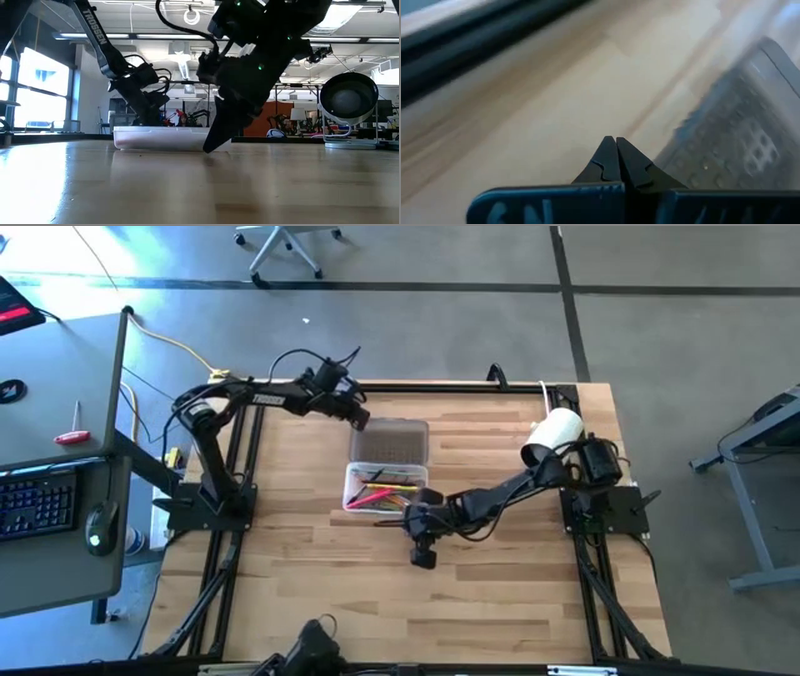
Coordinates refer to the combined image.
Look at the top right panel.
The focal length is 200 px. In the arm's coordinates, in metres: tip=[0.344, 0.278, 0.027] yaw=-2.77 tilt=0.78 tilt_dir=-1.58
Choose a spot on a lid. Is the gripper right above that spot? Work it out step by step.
Lid: pixel (738, 137)
Spot straight below the gripper: (605, 155)
Error right in the image: about 0.124 m
Error up in the image: about 0.021 m
Image right, in the arm's axes = (cos(yaw), sin(yaw)) = (cos(-2.77), sin(-2.77)) = (-0.932, -0.363)
Image up, in the arm's axes = (-sin(yaw), cos(yaw)) = (0.363, -0.932)
Move = error right * image right + error up * image up = 0.124 * (-0.932, -0.363) + 0.021 * (0.363, -0.932) = (-0.108, -0.065) m
New position = tip + move = (0.344, 0.278) + (-0.108, -0.065) = (0.236, 0.213) m
Length of the move = sqrt((-0.108)^2 + (-0.065)^2) = 0.126 m
Lined up (within 0.02 m)? 0.126 >= 0.02, so no
